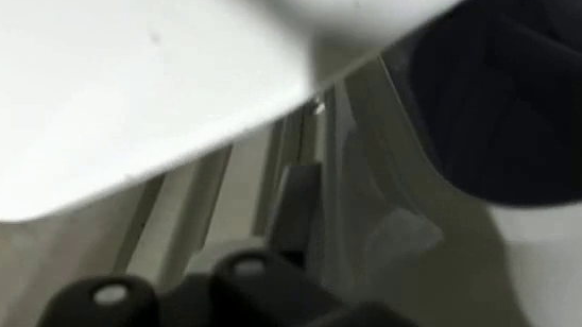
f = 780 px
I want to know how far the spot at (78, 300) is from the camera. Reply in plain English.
It's 113 millimeters away.
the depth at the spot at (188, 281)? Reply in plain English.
The camera is 126 millimeters from the spot at (188, 281).
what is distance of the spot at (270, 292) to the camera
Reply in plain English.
Around 113 millimeters.
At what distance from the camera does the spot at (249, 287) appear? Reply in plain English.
114 millimeters, roughly.
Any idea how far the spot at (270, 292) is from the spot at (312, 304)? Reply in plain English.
Straight line: 7 millimeters.
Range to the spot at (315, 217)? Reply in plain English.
Its depth is about 139 millimeters.
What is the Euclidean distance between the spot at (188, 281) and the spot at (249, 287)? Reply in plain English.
My estimate is 16 millimeters.
